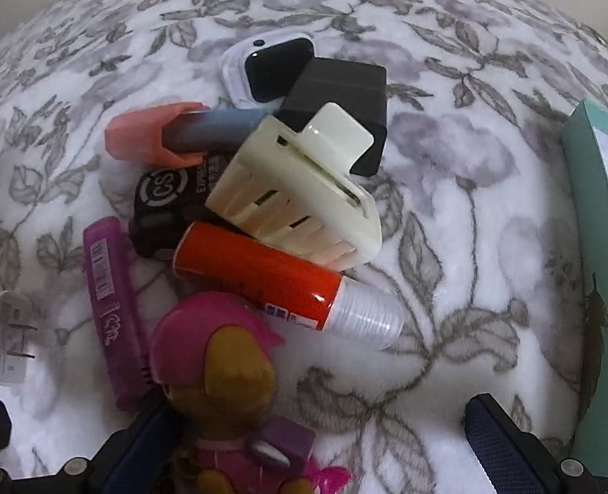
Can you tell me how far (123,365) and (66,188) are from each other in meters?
0.113

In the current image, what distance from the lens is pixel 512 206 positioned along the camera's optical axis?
132 mm

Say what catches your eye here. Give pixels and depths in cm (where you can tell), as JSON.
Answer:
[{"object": "black rectangular box", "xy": [341, 98], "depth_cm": 12.5}, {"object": "dark screen", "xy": [273, 62], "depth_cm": 14.8}, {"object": "purple plastic tube", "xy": [115, 313], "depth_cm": 11.0}, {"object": "teal-rimmed white tray", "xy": [591, 292], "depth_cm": 10.5}, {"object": "coral-capped grey marker", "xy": [181, 132], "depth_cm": 10.2}, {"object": "clear cap", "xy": [365, 312]}]

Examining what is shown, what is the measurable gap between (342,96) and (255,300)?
85mm

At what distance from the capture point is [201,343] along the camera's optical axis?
0.259ft

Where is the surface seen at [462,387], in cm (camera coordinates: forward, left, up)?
(10.2, -5.5, -4.8)

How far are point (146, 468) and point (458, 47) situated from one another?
0.275 meters

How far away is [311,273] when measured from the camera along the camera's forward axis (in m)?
0.100

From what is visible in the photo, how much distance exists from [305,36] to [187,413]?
0.166 m

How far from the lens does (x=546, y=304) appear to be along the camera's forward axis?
4.41 inches

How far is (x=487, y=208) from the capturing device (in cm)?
13.2

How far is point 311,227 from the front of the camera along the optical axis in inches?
3.88

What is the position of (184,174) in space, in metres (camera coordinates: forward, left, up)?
(0.115, 0.042, 0.027)

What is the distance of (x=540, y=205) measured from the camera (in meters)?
0.132

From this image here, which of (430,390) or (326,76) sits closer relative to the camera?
(430,390)

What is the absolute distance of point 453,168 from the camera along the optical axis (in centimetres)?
14.2

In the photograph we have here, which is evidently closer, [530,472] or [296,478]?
[530,472]

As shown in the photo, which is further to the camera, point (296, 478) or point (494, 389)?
point (494, 389)
